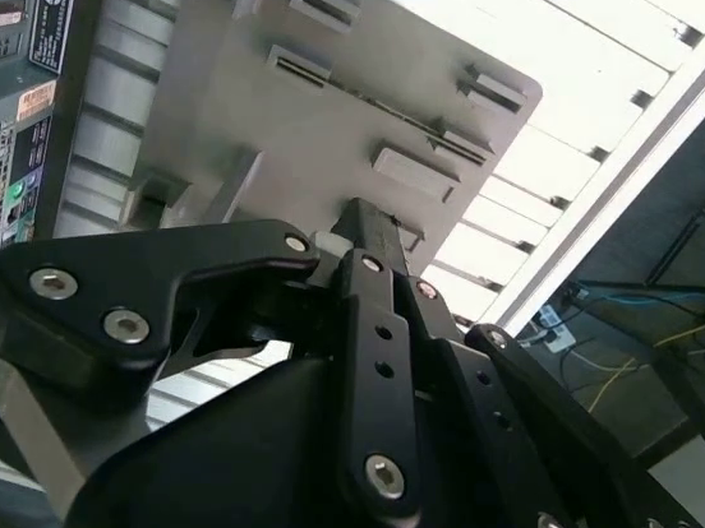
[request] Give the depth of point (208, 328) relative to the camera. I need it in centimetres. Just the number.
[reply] 10.6
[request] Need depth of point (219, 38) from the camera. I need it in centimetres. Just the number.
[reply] 29.1
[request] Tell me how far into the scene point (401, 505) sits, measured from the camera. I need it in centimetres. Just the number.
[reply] 6.3
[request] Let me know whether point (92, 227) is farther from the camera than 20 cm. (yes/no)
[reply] Yes.
